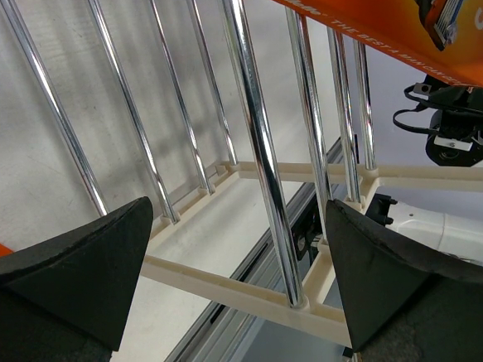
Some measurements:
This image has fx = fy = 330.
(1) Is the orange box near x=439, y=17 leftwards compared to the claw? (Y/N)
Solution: N
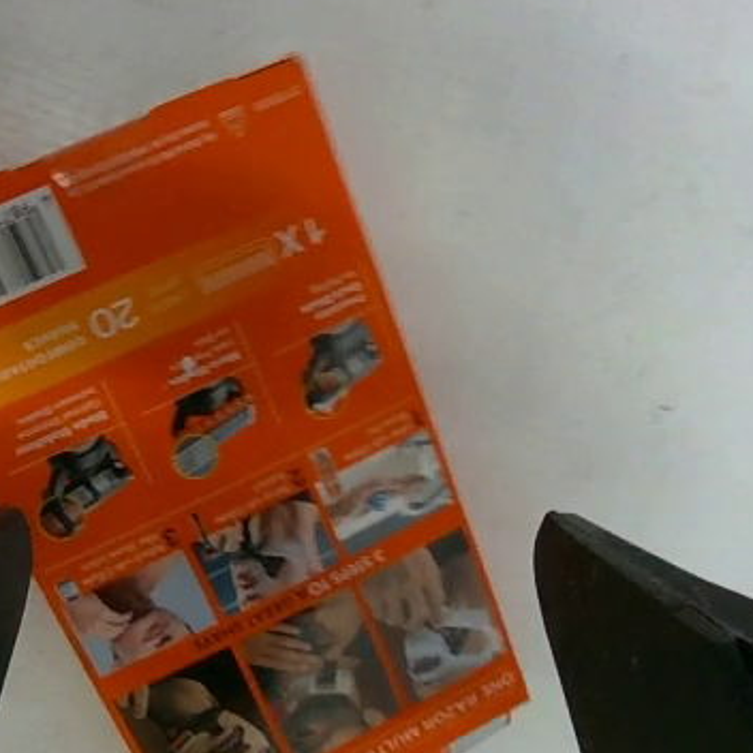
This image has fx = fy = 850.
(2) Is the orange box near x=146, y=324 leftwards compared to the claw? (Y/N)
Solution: Y
